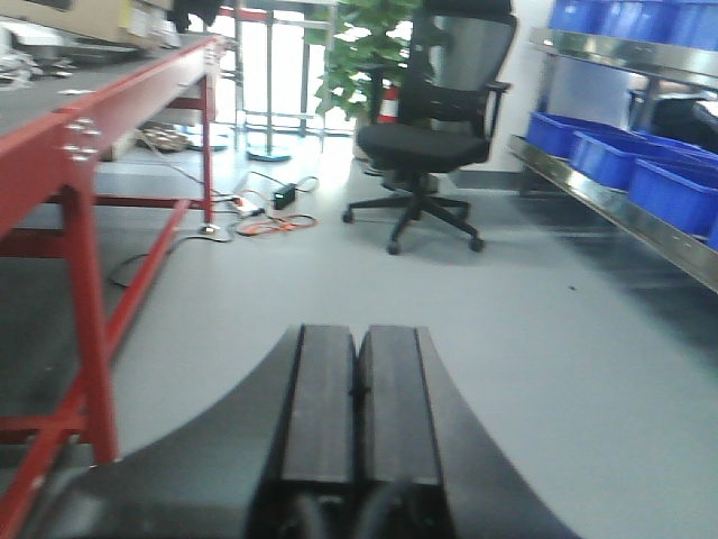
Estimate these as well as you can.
Query: I need to know: is the conveyor located at [113, 106] over 6ft from the camera?
Result: nope
Query: Can you measure the surface at [342, 335] to the conveyor located at [113, 106]? Reply in plain English.
Result: Measured in 3D, the distance from the surface at [342, 335] to the conveyor located at [113, 106] is 3ft.
Query: At what distance from the camera does the surface at [576, 231] appear? Reply in plain English.
Result: The picture puts the surface at [576, 231] at a depth of 9ft.
Query: The surface at [633, 500] is how far from the camera? Reply in plain English.
Result: Judging by eye, the surface at [633, 500] is 4ft from the camera.
Query: distance from the surface at [424, 102] to the surface at [576, 231]? Reply in plain English.
Result: The real-world distance between the surface at [424, 102] and the surface at [576, 231] is approximately 3ft.
